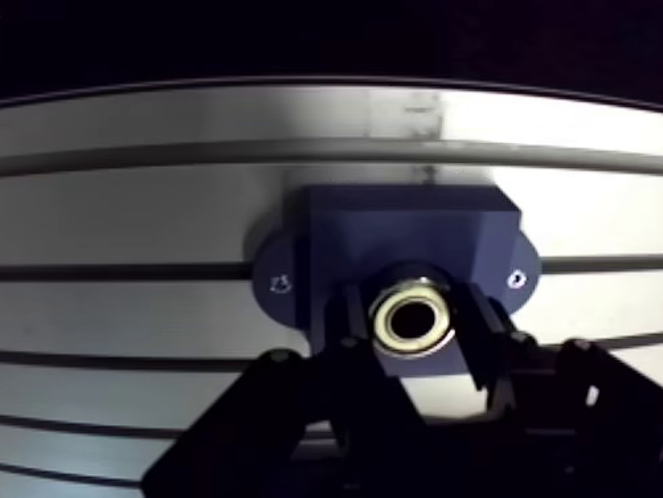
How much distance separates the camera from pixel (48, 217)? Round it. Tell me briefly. In camera coordinates, pixel (48, 217) has a depth of 0.19 m.
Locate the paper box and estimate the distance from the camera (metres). I can't spot any paper box.
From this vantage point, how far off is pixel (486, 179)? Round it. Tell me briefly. Pixel (486, 179) sits 0.19 m from the camera.
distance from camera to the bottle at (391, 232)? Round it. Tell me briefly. No bottle in view, so I can't say.
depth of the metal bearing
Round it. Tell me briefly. Looking through the camera, the metal bearing is about 0.17 m away.
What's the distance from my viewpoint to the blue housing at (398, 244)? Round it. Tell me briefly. From the lens, the blue housing at (398, 244) is about 0.18 m away.
